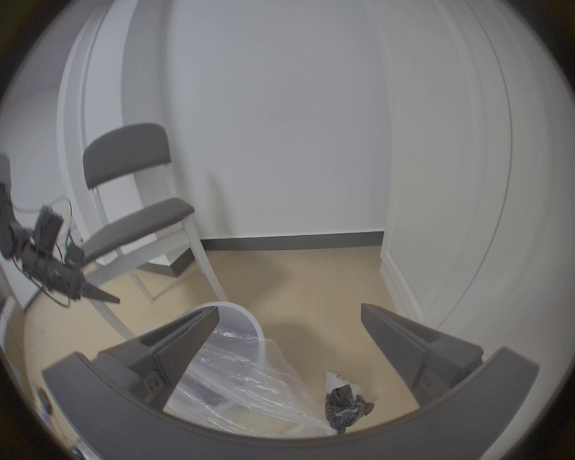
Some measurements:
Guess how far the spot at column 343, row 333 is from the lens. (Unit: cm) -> 42.7 cm
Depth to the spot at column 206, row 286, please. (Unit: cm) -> 68.5 cm
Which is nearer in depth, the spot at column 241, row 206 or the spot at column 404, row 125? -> the spot at column 404, row 125
